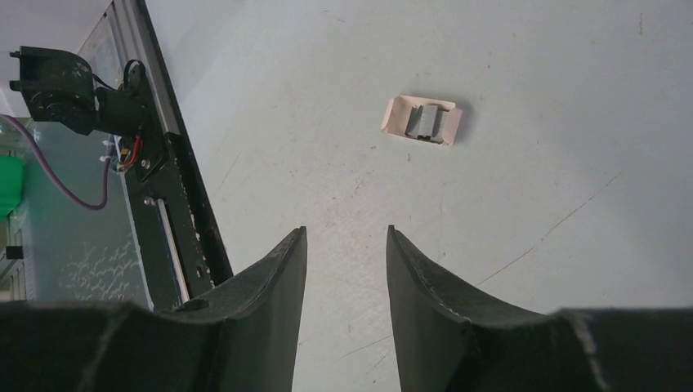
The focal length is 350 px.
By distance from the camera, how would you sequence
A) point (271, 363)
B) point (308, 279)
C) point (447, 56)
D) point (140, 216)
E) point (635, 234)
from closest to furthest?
point (271, 363), point (635, 234), point (447, 56), point (308, 279), point (140, 216)

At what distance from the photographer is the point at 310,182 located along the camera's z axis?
36.5 centimetres

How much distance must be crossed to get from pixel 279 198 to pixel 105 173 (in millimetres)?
375

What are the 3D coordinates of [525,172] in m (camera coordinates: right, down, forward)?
(0.132, -0.018, 0.262)

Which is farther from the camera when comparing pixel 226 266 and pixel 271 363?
pixel 226 266

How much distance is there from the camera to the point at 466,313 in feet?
0.222

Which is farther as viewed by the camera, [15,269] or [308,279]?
[15,269]

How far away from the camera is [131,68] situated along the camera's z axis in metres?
0.583

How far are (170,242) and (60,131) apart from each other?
18.53 inches

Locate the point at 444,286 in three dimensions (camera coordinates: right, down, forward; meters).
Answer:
(0.024, 0.022, 0.087)

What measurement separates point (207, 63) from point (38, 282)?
0.558 metres

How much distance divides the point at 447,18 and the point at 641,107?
0.166 metres

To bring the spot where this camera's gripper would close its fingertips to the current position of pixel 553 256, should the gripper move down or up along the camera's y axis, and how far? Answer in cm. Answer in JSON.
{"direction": "down", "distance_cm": 2.6}

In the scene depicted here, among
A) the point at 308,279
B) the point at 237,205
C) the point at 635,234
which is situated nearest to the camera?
the point at 635,234

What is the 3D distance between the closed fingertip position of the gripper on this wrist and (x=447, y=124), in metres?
0.168

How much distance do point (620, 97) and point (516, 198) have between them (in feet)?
0.311

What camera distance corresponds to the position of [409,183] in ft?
1.013

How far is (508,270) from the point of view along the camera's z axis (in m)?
0.259

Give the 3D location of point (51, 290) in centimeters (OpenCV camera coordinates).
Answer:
(-54.2, 17.1, 63.4)

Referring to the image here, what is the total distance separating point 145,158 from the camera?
516 millimetres

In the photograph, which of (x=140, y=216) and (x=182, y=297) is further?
(x=140, y=216)

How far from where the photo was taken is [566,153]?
0.250m

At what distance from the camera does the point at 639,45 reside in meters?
0.236

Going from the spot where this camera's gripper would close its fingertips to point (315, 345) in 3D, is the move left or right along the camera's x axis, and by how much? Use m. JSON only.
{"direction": "left", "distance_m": 0.031}

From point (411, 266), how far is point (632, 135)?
22.3 cm

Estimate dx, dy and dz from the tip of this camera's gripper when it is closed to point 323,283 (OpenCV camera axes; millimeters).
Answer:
(-24, 68, 191)

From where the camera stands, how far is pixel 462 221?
28.1 cm
